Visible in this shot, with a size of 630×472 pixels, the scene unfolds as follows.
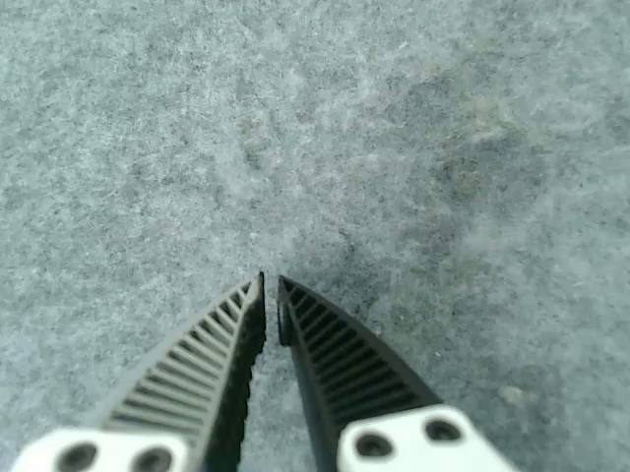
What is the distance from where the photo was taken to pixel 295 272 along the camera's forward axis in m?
0.18

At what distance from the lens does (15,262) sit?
0.19 meters

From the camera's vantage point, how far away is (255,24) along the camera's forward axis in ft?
0.64

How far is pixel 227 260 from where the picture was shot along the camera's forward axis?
184 mm

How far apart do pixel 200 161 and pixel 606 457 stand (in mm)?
201

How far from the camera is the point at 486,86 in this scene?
0.19m

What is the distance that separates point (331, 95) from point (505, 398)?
142 millimetres

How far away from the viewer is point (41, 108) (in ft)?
0.64

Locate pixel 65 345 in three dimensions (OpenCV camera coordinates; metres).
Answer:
(-0.101, 0.043, 0.182)

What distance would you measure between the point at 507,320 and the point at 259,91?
14.0 centimetres

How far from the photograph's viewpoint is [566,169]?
0.598 feet

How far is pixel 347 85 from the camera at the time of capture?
0.625 ft

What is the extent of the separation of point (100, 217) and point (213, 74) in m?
0.08

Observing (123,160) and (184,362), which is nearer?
(184,362)

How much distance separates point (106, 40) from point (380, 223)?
145mm

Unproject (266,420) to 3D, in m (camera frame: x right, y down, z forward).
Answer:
(-0.019, 0.075, 0.184)

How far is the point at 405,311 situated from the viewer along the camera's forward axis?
179mm

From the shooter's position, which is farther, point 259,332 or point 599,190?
point 599,190

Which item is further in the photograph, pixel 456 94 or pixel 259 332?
pixel 456 94

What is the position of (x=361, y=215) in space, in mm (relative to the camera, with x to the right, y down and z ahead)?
(20, -10, 184)
